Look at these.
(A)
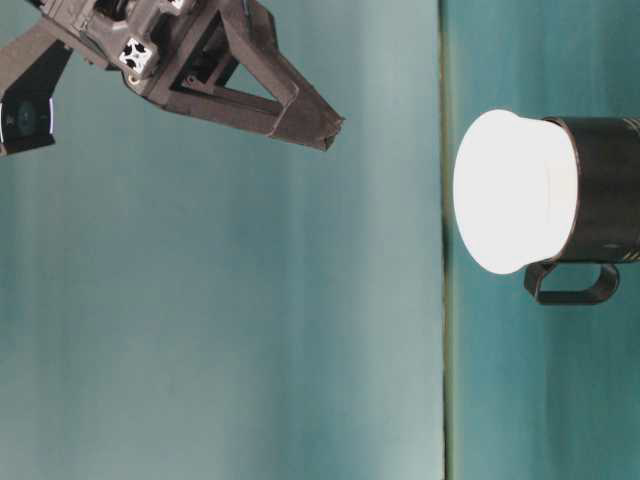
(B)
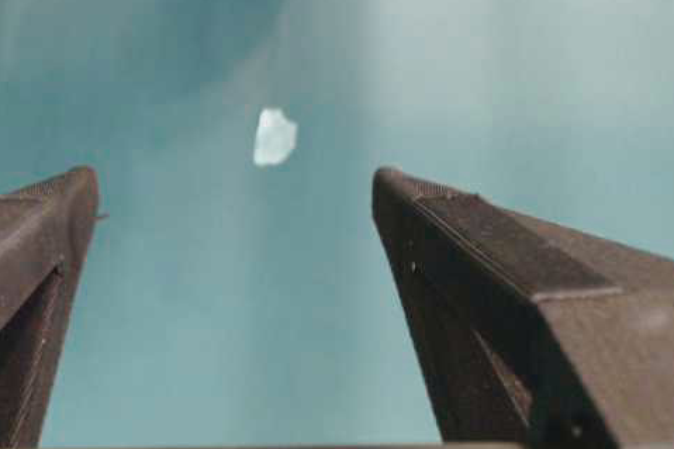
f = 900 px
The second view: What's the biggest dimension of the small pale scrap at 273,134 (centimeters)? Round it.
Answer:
2 cm or so.
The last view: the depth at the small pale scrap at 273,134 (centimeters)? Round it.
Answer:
27 cm, roughly.
